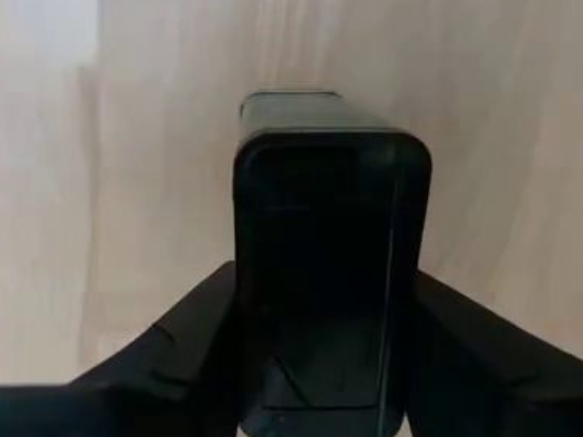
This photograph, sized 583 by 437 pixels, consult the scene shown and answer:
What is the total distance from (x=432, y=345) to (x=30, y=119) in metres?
0.134

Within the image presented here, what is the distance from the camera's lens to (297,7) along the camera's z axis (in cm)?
14.8

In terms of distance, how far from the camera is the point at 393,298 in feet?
0.266

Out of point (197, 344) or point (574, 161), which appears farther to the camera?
point (574, 161)

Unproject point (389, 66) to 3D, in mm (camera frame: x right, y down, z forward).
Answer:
(30, -47, 156)

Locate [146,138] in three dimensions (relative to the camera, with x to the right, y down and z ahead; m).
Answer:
(-0.046, -0.025, 0.156)

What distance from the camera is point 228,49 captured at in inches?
5.90

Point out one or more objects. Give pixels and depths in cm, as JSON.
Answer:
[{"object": "dark block", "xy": [329, 198], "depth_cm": 7.4}]

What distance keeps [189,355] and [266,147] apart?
30 millimetres

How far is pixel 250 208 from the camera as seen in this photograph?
74 mm

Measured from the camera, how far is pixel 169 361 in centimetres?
6.4

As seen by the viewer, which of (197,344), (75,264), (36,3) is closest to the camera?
(197,344)

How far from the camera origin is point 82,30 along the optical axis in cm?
14.4

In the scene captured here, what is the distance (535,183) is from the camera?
0.172 metres

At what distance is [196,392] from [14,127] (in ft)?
0.415

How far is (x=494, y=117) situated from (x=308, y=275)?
114 mm

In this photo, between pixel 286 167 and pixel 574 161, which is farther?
pixel 574 161

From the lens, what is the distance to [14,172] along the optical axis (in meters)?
0.155
